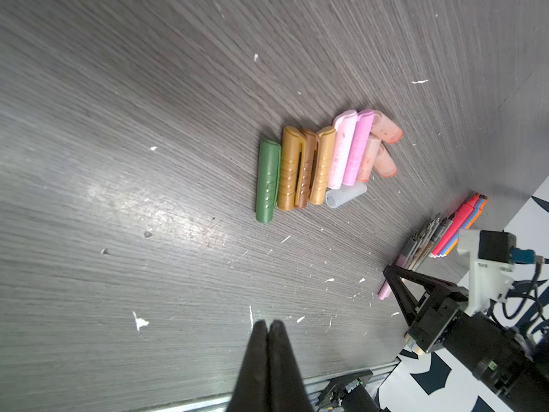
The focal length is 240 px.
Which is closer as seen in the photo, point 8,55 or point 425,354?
point 8,55

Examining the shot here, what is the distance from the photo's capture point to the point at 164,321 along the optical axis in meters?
0.192

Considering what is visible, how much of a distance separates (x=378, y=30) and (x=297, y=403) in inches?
7.94

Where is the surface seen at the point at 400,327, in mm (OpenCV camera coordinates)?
(299, 269, 590)

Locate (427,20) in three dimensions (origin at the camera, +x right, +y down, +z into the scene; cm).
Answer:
(11.7, -13.3, 18.4)

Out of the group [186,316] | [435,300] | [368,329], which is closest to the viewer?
[186,316]

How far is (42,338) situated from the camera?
0.478ft

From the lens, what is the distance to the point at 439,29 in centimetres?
19.5

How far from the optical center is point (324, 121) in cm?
18.0

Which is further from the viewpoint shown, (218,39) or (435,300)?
(435,300)

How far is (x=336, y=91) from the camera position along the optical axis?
0.172 metres

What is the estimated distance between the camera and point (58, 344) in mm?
154

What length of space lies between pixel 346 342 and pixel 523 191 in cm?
55.1

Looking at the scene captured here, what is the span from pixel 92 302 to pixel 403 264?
0.380m

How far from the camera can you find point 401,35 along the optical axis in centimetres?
17.8

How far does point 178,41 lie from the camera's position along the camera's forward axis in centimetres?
11.1

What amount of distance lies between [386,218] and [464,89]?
0.148 metres

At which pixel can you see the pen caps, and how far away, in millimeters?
[323,165], 184 millimeters
